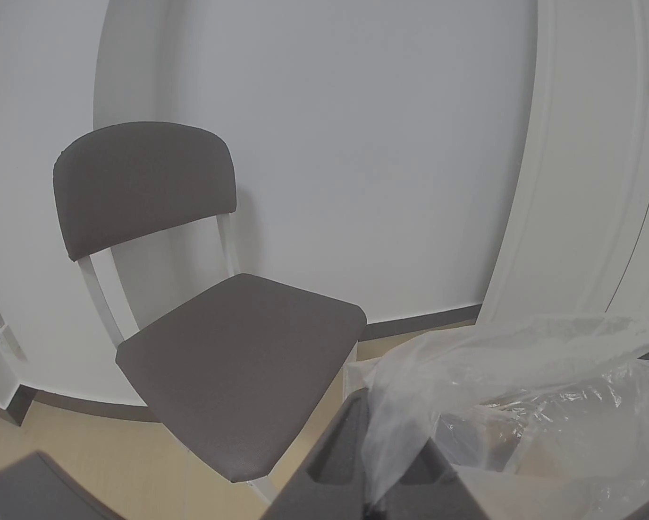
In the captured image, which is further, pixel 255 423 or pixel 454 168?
pixel 454 168

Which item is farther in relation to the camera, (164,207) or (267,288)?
(267,288)

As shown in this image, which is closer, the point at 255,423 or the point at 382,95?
the point at 255,423

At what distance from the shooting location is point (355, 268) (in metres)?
0.877

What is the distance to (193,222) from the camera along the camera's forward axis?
716 mm

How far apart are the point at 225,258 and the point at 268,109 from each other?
0.421m

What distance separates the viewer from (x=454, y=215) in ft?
2.791

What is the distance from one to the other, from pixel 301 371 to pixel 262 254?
502 millimetres

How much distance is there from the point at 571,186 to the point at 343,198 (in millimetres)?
664

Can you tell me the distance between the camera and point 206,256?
77.0 cm

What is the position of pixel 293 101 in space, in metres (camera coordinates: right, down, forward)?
(-0.101, -0.439, 0.623)

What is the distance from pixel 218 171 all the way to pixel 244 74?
296mm

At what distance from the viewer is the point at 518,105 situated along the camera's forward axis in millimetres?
676

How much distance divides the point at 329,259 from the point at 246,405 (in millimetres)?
591

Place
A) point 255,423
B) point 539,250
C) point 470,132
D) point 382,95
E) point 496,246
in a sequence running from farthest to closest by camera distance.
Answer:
point 496,246, point 470,132, point 382,95, point 539,250, point 255,423

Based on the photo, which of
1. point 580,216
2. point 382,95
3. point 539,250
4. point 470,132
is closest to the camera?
point 580,216

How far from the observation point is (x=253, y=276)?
2.091 ft

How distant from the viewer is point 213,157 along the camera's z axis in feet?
1.725

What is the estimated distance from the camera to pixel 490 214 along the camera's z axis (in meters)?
0.877

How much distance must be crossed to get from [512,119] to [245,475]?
1.247 metres

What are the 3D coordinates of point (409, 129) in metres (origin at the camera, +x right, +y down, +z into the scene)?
(0.260, -0.424, 0.696)

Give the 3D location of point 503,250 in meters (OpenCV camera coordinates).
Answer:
(0.589, -0.034, 0.672)

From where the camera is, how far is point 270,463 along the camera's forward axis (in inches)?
9.19
